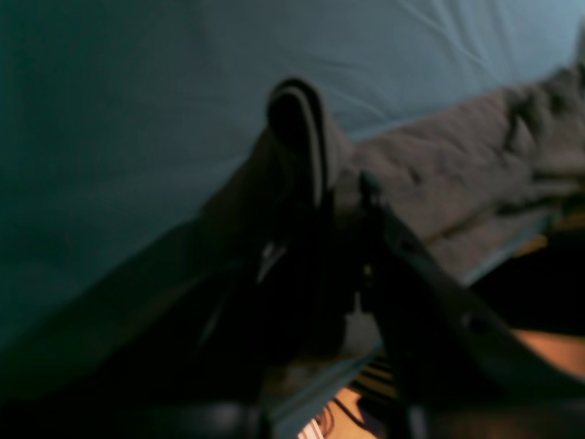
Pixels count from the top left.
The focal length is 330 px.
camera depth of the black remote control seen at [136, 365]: No black remote control in view
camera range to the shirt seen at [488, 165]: 32 cm
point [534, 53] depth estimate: 39 cm
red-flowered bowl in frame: 0
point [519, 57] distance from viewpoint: 38 cm
